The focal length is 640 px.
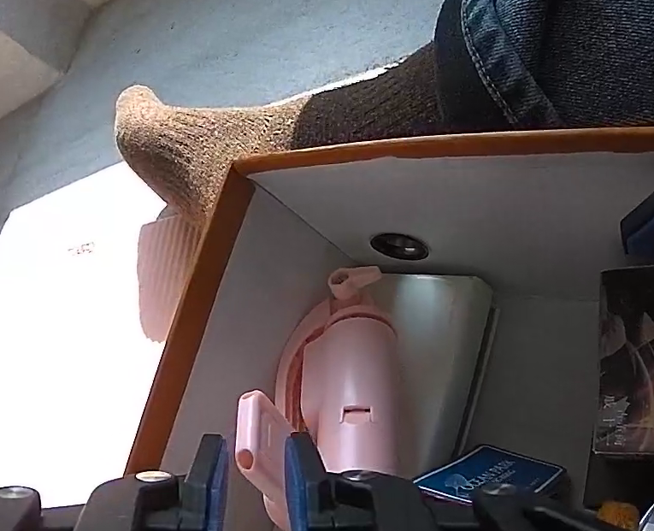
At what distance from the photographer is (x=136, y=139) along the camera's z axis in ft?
1.05

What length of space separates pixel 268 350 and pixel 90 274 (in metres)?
0.27

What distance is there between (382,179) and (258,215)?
4.4 centimetres

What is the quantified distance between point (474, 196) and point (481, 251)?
0.131 feet

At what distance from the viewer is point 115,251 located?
41.5 centimetres

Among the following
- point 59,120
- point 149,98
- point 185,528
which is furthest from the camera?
point 59,120

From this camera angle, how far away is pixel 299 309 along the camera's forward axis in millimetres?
210

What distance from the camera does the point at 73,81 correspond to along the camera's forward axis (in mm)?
608

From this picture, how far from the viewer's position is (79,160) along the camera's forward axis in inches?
20.49

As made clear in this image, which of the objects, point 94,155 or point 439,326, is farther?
point 94,155

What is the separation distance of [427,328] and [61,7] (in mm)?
613

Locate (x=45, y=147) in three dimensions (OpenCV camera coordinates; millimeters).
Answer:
(-275, -120, 580)

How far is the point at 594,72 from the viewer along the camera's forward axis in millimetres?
152

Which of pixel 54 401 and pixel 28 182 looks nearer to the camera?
pixel 54 401

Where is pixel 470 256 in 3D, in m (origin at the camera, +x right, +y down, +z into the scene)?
(0.047, -0.003, 0.204)

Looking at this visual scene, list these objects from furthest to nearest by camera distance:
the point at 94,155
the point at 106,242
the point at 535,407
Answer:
1. the point at 94,155
2. the point at 106,242
3. the point at 535,407

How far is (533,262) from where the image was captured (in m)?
0.20

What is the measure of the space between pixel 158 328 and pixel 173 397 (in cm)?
19.4

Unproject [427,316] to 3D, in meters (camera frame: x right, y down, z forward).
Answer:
(0.036, 0.018, 0.224)

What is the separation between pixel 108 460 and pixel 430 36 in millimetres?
303

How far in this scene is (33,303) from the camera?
0.45 m

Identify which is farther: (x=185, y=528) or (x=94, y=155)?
(x=94, y=155)

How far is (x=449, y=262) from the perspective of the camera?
211 mm
